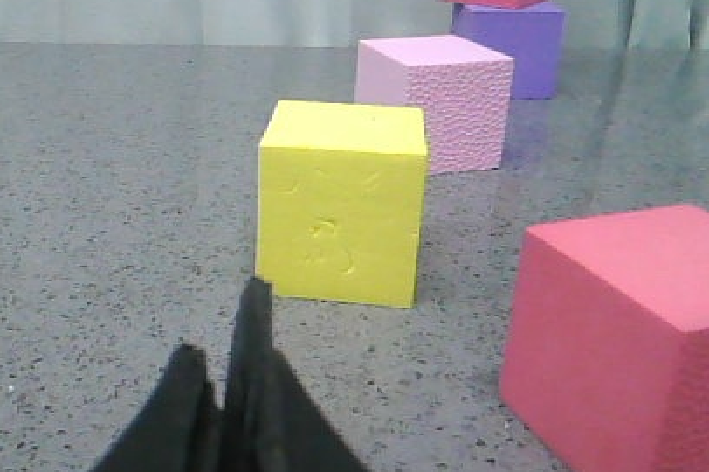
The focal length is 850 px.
<question>Looking at the yellow cube, how wide is it in centimetres?</question>
<answer>5.9 centimeters</answer>
<question>Work out which of the block near (x=648, y=362) and the yellow cube is closer to the camera.</question>
<answer>the block</answer>
<question>How far apart are the yellow cube near (x=343, y=166) and the block near (x=648, y=362) in real space, point to point in centimetres?</question>
<answer>12.6 centimeters</answer>
